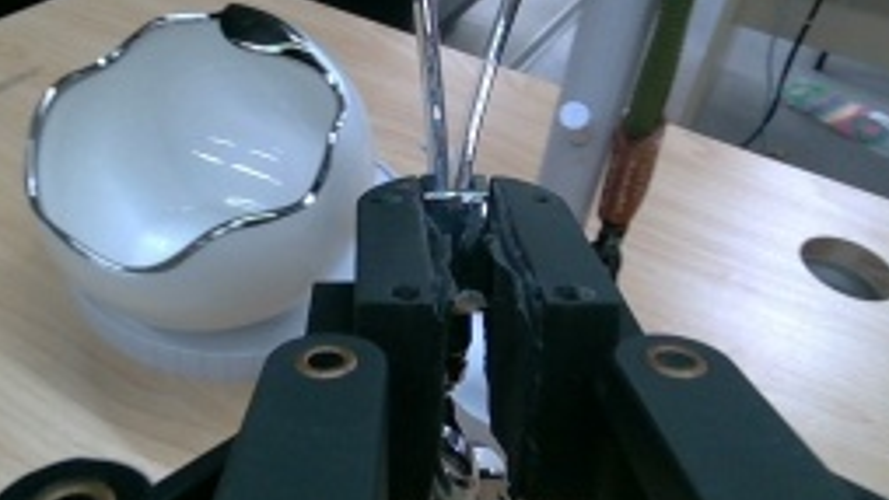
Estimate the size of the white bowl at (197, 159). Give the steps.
True size ≈ 12.2 cm
Edge pixels: (51, 251), (358, 98)
Size in pixels = √((358 - 51)² + (251 - 98)²) = 343 px
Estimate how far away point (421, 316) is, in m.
0.077
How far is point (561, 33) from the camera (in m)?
2.106
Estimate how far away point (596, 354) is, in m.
0.077
